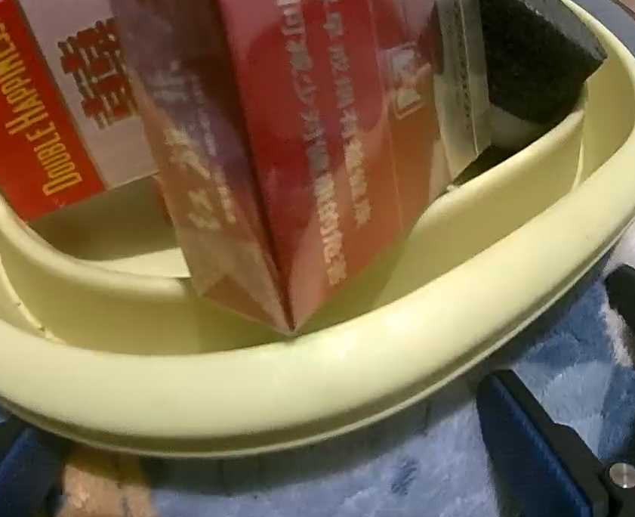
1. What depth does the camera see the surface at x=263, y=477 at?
approximately 0.088 m
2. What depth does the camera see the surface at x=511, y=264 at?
approximately 0.076 m
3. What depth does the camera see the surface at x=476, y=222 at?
approximately 0.098 m
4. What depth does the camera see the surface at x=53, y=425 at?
approximately 0.062 m
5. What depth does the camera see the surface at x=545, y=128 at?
approximately 0.123 m
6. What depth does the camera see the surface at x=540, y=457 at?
approximately 0.076 m
